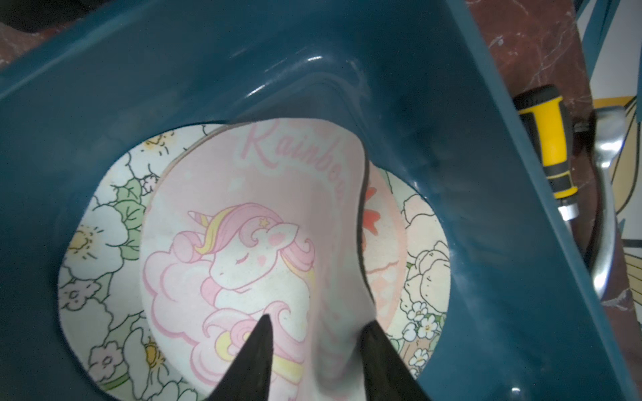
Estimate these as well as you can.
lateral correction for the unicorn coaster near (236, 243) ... Left.
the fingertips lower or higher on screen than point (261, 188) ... Lower.
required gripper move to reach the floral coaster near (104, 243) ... 5 inches left, 0 inches up, 2 inches forward.
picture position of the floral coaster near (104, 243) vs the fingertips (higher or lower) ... Higher.
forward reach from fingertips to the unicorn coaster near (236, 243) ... 2 inches.
